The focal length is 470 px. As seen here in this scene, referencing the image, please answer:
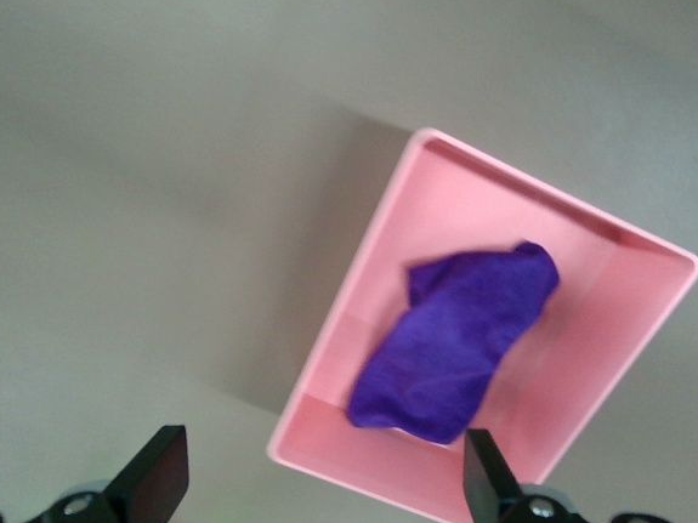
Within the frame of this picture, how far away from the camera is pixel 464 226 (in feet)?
1.458

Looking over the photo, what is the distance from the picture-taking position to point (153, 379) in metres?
0.527

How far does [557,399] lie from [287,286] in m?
0.285

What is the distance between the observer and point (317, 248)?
464 millimetres

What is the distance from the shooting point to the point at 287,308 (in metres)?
0.488

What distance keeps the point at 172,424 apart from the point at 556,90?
1.745 ft

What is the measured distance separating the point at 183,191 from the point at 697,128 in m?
0.470

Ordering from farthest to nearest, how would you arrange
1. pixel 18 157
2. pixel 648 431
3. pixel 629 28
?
pixel 648 431, pixel 18 157, pixel 629 28

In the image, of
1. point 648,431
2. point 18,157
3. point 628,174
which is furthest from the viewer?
point 648,431

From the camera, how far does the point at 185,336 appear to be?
50.7 cm

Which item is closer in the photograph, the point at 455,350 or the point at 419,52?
the point at 419,52

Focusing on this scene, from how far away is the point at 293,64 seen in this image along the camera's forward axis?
16.10 inches

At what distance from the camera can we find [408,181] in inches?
17.05

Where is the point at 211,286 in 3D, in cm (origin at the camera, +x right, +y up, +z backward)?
(-14.0, -2.6, -48.5)

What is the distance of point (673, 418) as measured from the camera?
0.502 m

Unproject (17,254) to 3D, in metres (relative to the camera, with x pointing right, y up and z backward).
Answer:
(-0.339, 0.007, -0.486)

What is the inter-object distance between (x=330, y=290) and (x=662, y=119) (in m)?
0.340

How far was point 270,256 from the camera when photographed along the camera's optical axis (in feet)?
1.542

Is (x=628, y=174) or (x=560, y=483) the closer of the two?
(x=628, y=174)

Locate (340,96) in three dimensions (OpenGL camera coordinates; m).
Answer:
(-0.007, 0.145, -0.415)

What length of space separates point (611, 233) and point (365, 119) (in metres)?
0.254

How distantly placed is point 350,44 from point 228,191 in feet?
0.565

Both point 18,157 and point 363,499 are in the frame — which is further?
point 363,499
